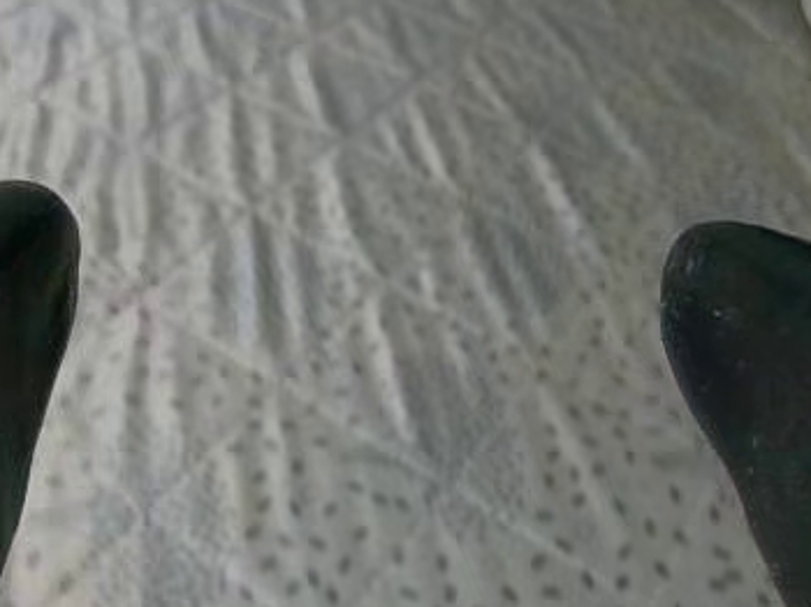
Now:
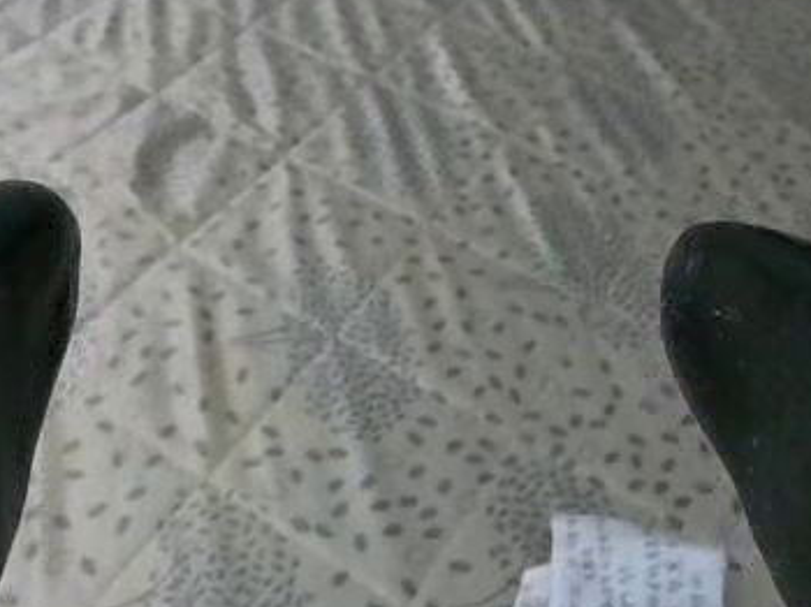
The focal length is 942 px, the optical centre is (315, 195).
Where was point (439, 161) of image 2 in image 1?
[304, 308]
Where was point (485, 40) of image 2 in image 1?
[382, 168]
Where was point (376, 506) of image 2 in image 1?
out of view
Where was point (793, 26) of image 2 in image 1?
[724, 156]
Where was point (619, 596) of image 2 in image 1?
out of view
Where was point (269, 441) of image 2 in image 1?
out of view
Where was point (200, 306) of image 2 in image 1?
hidden
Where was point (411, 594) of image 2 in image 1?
out of view
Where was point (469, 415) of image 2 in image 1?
out of view
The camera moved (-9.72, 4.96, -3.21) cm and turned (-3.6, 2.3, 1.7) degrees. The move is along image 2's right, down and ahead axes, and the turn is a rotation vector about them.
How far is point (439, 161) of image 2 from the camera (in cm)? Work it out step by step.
In image 1: (304, 308)
Lens distortion: small
With the camera's turn undone = (304, 308) rotated by (3.6, -2.3, -1.7) degrees = (269, 249)
Shift in x = 269 - 439 = -170 px
Pixels from centre = 269 - 315 = -46 px
Depth = (focal length * move right - pixels from centre * move ahead) / shift = (942 * (-9.72) - (-46) * (-3.21)) / (-170) = (-9156.24 - 147.66) / (-170) = -9303.9 / (-170) = 54.7 cm
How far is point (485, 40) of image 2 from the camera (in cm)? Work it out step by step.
In image 1: (382, 168)
Lens distortion: small
With the camera's turn undone = (382, 168) rotated by (3.6, -2.3, -1.7) degrees = (343, 107)
Shift in x = 343 - 485 = -142 px
Pixels from centre = 343 - 315 = 28 px
Depth = (focal length * move right - pixels from centre * move ahead) / shift = (942 * (-9.72) - 28 * (-3.21)) / (-142) = (-9156.24 - (-89.88)) / (-142) = -9066.36 / (-142) = 63.8 cm
